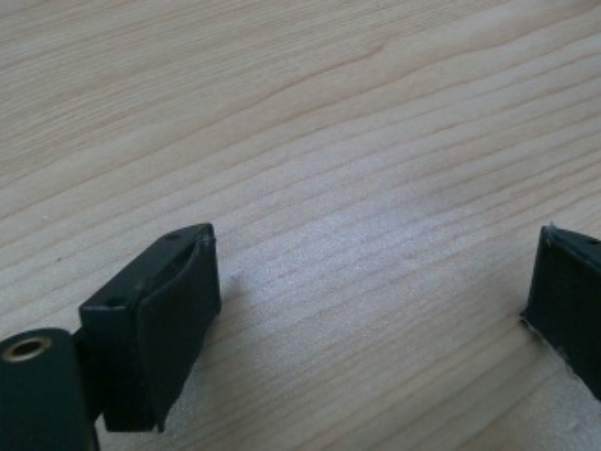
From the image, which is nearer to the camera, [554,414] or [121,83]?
[554,414]

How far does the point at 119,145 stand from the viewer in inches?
5.26

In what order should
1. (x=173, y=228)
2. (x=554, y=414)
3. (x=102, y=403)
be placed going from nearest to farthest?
(x=102, y=403)
(x=554, y=414)
(x=173, y=228)

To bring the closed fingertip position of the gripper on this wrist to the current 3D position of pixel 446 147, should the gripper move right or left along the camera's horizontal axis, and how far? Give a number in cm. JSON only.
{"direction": "right", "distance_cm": 2.7}

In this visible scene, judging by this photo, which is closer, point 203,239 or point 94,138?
point 203,239

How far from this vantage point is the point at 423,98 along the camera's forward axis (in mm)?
135

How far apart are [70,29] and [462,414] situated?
0.186 meters

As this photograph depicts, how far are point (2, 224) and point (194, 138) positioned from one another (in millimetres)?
59

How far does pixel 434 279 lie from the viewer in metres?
0.106

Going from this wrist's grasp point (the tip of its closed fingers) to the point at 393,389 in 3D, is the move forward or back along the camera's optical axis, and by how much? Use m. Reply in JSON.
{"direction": "back", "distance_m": 0.017}

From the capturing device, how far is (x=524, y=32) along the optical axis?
147 millimetres

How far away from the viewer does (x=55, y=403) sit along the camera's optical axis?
0.165 feet

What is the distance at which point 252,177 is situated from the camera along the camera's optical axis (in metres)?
0.125

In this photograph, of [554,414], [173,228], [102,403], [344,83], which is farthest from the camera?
[344,83]

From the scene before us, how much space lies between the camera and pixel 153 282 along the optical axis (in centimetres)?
6.9

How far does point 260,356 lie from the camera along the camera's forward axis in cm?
10.1

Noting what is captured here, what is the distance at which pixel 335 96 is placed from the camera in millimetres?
138

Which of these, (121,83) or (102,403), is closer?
(102,403)

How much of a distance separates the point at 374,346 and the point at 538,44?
127 mm

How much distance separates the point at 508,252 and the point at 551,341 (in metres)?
0.029

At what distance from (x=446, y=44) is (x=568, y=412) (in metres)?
0.125

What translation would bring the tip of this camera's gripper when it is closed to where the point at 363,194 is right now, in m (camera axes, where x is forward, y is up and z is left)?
(0.007, 0.017, 0.000)

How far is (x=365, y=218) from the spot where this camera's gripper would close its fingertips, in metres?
0.010

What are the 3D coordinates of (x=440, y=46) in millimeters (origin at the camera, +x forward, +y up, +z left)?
(146, 66, -52)

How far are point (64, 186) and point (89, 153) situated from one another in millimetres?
13

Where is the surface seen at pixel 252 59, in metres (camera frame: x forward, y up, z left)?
(0.148, 0.060, 0.017)

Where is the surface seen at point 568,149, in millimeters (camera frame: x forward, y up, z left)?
(121, 24, -84)
